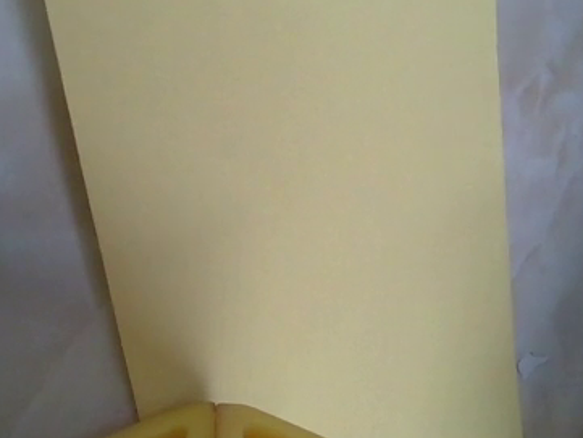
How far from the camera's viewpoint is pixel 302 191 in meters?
0.10

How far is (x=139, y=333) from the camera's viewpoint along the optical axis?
0.08 metres

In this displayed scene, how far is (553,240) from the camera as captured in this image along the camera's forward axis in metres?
0.17

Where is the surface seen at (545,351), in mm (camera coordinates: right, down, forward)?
(65, 34, 174)

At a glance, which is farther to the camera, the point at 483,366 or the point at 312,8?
the point at 483,366

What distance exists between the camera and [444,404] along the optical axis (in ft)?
0.47

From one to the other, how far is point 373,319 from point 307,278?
0.02 metres

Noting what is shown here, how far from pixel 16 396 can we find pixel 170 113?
0.04 metres

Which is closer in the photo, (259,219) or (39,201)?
(39,201)

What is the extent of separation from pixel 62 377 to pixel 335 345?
5.2 centimetres

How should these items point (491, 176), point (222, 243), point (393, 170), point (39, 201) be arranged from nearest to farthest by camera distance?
point (39, 201) < point (222, 243) < point (393, 170) < point (491, 176)

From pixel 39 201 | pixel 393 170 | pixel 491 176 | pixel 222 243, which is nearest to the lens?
pixel 39 201

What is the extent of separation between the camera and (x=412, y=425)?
0.442 ft

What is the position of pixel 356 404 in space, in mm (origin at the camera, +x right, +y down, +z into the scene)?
(12, 34, 120)

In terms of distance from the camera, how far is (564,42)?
159mm

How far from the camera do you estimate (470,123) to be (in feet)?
0.44

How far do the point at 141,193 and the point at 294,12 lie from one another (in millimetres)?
38

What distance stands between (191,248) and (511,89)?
8.9cm

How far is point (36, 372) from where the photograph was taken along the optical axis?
2.93 inches

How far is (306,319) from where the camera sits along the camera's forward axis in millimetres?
107

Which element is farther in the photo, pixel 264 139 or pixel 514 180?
pixel 514 180

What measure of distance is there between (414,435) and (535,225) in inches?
2.36

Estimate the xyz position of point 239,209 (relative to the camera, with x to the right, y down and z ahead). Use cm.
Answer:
(-0.8, -0.1, 9.4)
